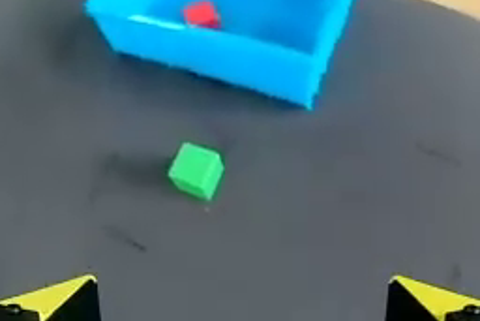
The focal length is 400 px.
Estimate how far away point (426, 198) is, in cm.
30.0
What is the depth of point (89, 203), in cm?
32.2
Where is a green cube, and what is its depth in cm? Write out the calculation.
Location: (197, 169)
Edge pixels: (186, 192), (206, 147)
Size in pixels = sqrt((206 - 186)^2 + (192 - 147)^2) = 49 px
Real size: about 3.7 cm
Depth = focal length * real size / size in pixels = 400 * 3.7 / 49 = 30.2 cm
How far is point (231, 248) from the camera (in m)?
0.297
